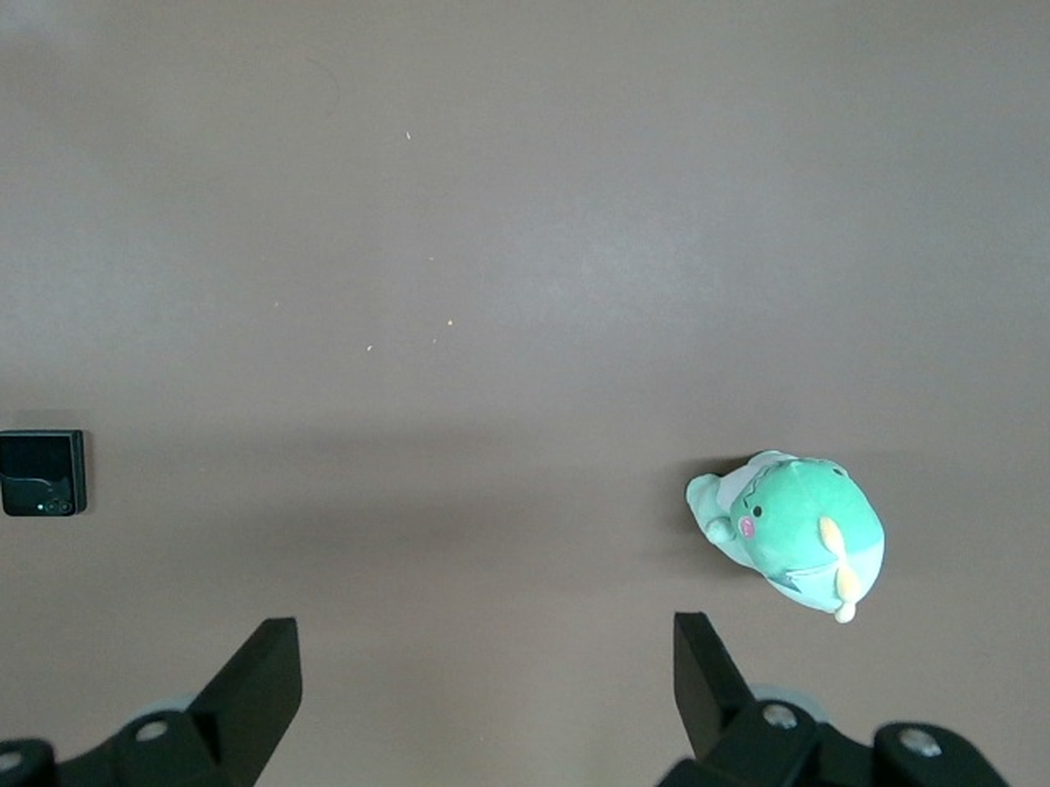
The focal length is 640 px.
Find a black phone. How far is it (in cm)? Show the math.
Pixel: (41, 459)
Endpoints: (43, 430), (43, 515)
Apparent span = 515 − 430 = 85 px
Physical span ≈ 8.5 cm
Depth = focal length × physical span / apparent span = 640 × 8.5 / 85 = 64.0 cm
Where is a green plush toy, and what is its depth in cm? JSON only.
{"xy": [785, 515], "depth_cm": 45.8}
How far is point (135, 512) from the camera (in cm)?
62.8
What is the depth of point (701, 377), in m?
0.617
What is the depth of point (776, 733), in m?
0.099
